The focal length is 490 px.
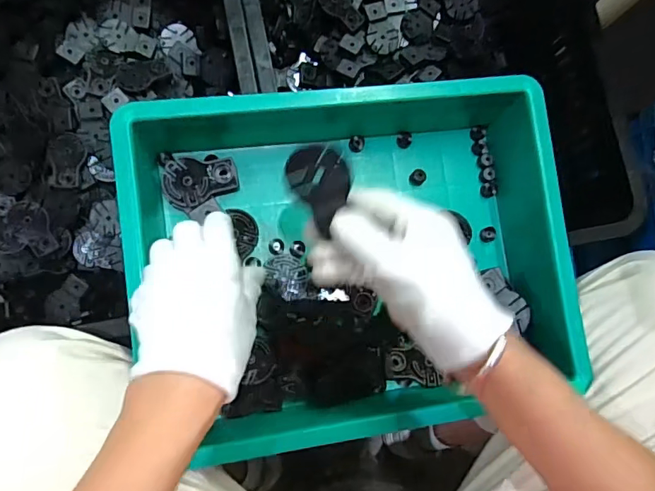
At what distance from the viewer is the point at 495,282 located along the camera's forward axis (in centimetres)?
43.0

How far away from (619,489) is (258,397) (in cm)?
26.7

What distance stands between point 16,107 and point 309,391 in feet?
1.473

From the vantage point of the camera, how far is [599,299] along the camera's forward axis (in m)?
0.394

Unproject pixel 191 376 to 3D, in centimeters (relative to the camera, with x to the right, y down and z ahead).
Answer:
(-7.9, 7.7, 28.7)

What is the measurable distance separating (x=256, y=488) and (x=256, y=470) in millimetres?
22

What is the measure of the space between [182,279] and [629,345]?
13.04 inches

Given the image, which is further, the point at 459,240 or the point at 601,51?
the point at 601,51

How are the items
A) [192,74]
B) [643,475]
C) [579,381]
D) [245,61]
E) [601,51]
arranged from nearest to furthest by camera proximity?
[643,475], [579,381], [245,61], [601,51], [192,74]

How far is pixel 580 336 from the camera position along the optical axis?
1.255ft

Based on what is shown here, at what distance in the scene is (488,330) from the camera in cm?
27.4

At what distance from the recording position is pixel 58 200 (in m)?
0.564

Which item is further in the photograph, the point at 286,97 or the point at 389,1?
the point at 389,1

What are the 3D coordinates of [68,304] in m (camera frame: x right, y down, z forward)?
(-0.310, 0.071, 0.596)

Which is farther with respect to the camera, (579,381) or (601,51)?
(601,51)

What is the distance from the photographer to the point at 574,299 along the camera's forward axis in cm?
38.8

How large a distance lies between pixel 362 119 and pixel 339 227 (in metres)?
0.181

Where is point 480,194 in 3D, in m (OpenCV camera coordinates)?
(0.148, -0.049, 0.470)

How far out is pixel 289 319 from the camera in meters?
0.427

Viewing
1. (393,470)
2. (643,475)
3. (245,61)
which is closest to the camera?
(643,475)

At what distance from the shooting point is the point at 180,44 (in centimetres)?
60.4

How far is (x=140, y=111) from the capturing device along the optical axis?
14.39 inches

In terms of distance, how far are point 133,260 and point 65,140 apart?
27.6cm
